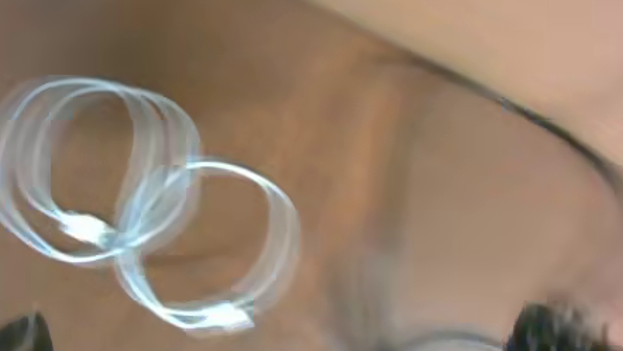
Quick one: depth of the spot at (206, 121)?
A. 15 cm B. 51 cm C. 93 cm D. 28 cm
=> D
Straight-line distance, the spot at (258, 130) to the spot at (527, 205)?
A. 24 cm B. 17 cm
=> B
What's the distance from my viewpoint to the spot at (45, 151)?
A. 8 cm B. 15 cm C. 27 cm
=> C
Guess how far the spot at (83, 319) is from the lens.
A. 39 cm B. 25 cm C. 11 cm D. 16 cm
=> B
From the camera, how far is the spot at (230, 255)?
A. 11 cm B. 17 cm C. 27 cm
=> C
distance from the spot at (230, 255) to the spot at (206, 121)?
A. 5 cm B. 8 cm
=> B
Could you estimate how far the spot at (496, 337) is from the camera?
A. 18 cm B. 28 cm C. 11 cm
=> B
